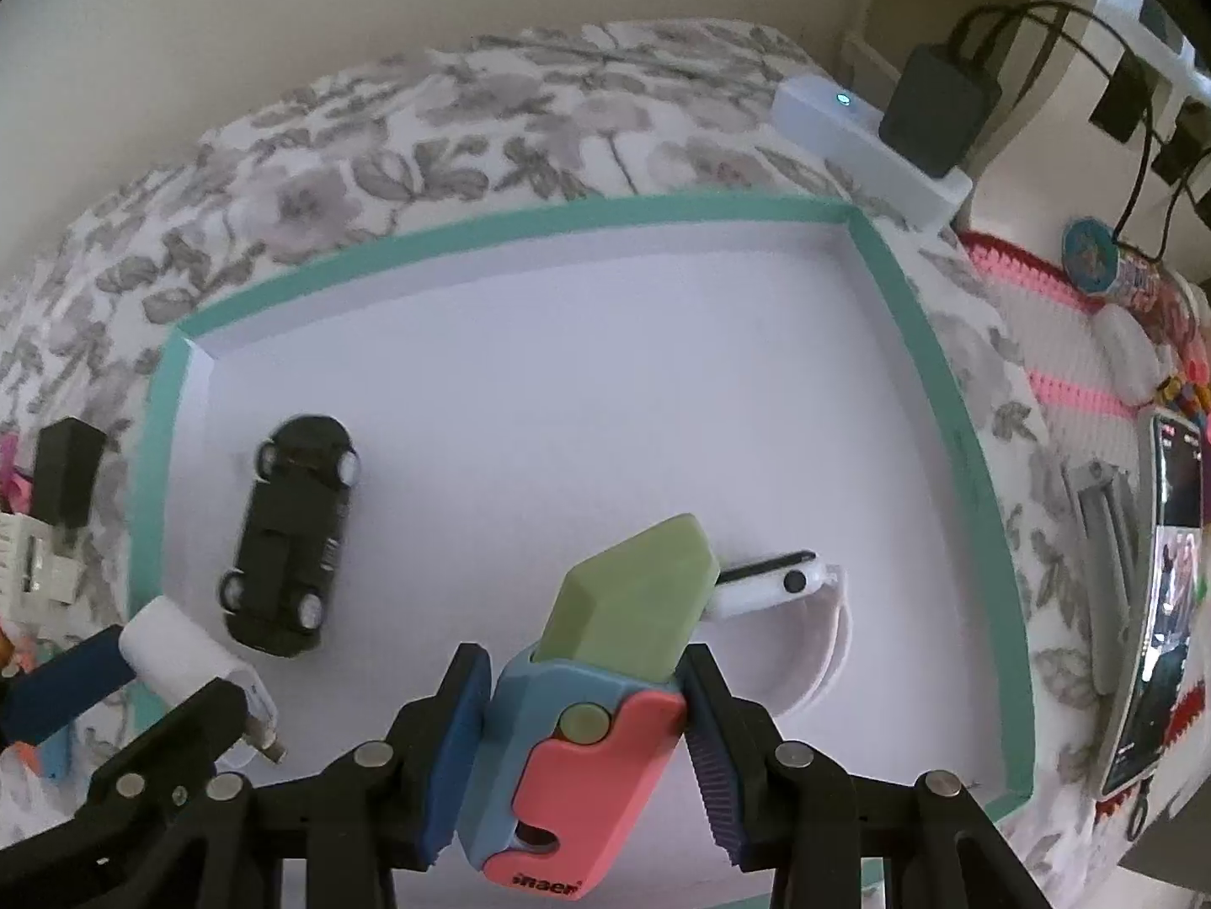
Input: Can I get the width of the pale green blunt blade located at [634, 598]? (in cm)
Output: 2.7 cm
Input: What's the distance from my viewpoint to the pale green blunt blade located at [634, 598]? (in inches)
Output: 3.9 in
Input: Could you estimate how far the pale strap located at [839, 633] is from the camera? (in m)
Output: 0.133 m
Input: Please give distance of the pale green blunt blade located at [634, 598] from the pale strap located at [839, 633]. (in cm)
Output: 7.5 cm
